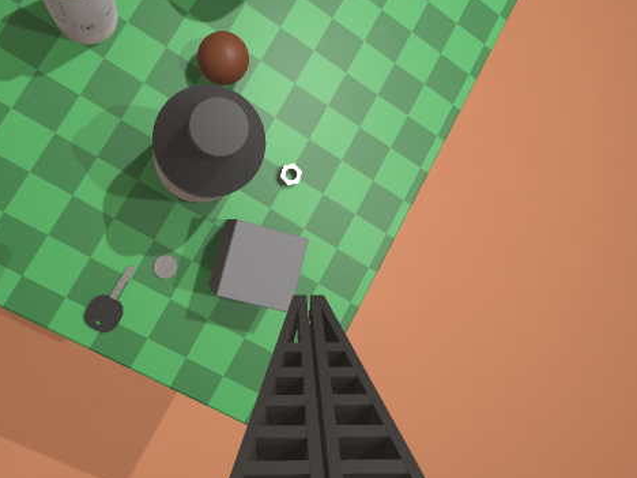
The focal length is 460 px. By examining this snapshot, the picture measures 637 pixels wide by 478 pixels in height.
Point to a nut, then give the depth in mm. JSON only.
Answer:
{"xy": [283, 174], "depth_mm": 374}

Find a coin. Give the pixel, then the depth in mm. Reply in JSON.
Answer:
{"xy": [165, 266], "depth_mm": 352}

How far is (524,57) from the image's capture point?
1.294 m

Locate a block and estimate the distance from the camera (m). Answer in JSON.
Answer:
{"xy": [257, 264], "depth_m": 0.323}

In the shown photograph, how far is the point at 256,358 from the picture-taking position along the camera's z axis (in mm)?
382

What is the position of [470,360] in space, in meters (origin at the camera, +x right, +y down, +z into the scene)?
(0.389, 0.312, 1.270)

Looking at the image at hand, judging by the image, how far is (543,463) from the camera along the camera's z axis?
1.357m

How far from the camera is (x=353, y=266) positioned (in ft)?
1.334

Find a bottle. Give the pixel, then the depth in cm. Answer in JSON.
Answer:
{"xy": [210, 138], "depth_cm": 22.7}

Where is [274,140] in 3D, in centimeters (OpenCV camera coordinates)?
(-3.7, -8.2, 37.9)

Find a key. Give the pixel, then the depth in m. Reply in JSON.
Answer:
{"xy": [108, 307], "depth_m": 0.339}

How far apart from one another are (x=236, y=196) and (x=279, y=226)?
0.044 meters

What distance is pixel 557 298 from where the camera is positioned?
4.445ft

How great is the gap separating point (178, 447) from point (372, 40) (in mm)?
961

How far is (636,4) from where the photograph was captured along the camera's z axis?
55.70 inches

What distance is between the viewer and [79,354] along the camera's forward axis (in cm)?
95.3

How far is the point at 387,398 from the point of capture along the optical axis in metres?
1.195

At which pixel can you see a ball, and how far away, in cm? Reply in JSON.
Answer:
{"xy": [222, 57], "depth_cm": 32.4}
